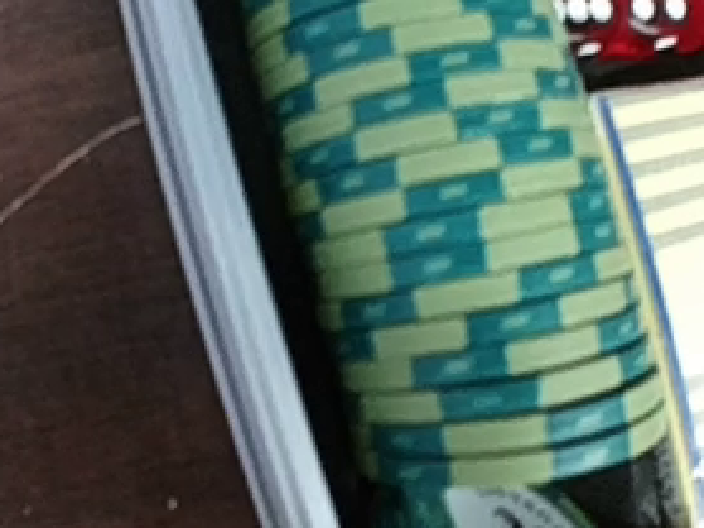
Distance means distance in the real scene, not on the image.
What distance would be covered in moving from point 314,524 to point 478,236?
3.4cm

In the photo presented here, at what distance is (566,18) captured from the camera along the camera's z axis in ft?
0.39

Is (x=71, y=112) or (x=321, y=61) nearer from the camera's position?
(x=321, y=61)

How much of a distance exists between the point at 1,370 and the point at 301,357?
4.4 centimetres

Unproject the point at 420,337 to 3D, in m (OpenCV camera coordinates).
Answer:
(0.007, 0.007, 0.086)

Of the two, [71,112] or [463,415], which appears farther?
[71,112]

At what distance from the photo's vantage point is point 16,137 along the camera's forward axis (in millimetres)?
113

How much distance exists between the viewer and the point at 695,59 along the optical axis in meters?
0.13

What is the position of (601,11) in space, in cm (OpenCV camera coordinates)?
(3.7, -3.8, 12.0)

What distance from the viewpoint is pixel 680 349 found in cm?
11.1

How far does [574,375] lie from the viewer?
0.09 m

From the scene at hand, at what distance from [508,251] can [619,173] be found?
35mm

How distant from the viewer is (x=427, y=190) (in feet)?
0.28

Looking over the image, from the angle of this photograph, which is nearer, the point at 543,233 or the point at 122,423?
the point at 543,233

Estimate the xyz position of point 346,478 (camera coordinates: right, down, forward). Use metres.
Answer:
(-0.001, 0.024, 0.094)

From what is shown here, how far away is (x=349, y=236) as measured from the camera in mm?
90

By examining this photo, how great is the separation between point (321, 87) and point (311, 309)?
2.5 centimetres

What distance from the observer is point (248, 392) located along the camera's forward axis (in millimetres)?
89

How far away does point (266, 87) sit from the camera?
0.10 meters

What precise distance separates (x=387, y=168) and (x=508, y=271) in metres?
0.02

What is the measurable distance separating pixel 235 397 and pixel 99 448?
0.067ft
